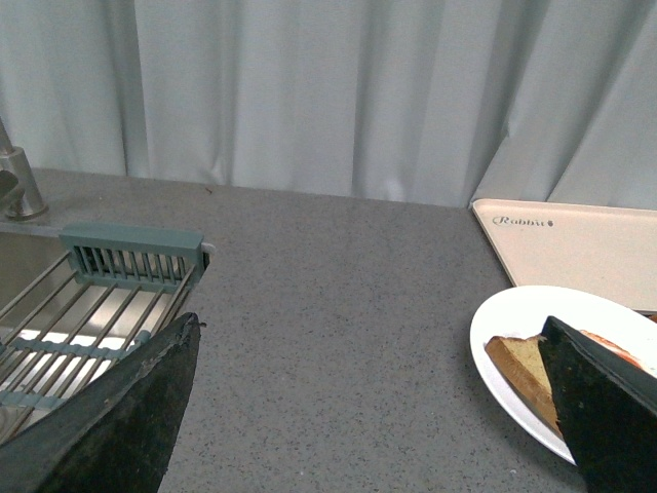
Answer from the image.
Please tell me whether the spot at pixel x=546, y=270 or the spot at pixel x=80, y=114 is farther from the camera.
spot at pixel x=80, y=114
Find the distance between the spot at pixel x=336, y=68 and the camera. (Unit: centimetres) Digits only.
58.7
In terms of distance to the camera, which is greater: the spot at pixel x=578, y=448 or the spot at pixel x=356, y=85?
spot at pixel x=356, y=85
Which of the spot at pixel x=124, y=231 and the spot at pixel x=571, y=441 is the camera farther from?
spot at pixel x=124, y=231
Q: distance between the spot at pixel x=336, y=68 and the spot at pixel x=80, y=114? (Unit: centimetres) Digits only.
41.9
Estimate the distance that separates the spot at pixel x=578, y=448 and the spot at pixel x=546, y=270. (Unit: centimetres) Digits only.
53.1
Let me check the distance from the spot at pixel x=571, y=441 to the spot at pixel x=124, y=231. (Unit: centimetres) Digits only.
54.5
